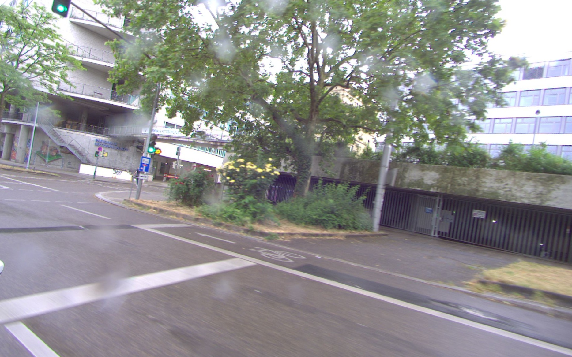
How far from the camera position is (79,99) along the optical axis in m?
37.1

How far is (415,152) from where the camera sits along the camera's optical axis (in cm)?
1892

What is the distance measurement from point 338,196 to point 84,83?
38427 millimetres

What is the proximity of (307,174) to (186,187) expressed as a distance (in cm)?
611

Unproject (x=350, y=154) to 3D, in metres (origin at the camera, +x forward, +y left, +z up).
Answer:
(22.02, -4.69, 1.71)

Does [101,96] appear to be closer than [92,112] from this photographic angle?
Yes

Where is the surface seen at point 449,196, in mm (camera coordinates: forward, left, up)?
(18794, -10209, -1107)

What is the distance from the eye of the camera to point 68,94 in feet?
118

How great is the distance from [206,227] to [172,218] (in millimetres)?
1782

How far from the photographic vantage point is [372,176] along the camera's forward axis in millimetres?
19932

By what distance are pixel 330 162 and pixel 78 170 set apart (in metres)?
33.6

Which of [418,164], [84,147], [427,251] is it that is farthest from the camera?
[84,147]

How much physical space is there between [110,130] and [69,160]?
861cm

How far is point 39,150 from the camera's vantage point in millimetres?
37435

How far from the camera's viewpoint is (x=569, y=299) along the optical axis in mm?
5468

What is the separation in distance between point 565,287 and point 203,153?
42.2 m

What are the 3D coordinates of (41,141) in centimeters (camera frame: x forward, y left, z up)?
(3749, 3009, 435)

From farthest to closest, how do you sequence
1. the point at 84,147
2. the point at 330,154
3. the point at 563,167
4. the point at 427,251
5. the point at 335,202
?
1. the point at 84,147
2. the point at 330,154
3. the point at 563,167
4. the point at 335,202
5. the point at 427,251

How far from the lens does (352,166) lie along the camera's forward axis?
21066mm

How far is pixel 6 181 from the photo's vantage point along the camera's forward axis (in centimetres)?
1723

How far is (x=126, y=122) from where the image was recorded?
4163 centimetres

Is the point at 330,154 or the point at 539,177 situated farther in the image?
the point at 330,154

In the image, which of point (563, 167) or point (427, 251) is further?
point (563, 167)
